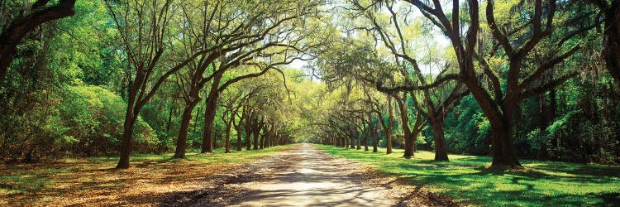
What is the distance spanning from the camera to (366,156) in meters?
31.7

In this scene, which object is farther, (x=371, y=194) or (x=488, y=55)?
(x=488, y=55)

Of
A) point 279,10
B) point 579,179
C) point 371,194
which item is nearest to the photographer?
point 371,194

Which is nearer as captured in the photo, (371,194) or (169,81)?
(371,194)

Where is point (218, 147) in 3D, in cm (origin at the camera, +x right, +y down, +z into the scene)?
(-1417, 686, 5781)

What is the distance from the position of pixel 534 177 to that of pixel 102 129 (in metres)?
23.6

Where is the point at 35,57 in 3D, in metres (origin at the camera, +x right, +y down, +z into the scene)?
(-10.59, -1.77, 14.39)

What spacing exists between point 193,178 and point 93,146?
16.6 m

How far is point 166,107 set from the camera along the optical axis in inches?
1353

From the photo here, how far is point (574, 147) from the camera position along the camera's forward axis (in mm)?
26656

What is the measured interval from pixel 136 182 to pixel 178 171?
396 cm

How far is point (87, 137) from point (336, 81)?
16421mm

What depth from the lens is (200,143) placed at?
51.6m

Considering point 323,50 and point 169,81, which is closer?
point 323,50

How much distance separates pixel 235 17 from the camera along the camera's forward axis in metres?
19.0

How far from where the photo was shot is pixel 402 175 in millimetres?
13688

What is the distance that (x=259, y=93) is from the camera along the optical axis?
34094 mm

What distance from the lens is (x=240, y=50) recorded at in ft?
77.7

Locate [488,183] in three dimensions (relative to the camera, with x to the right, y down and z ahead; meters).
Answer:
(5.35, 2.38, 11.13)

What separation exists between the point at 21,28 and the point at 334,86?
17844mm

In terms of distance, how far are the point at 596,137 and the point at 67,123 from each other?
101ft

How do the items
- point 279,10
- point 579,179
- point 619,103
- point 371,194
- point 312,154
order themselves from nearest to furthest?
point 371,194
point 579,179
point 279,10
point 619,103
point 312,154

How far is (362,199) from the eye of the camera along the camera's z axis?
27.1ft
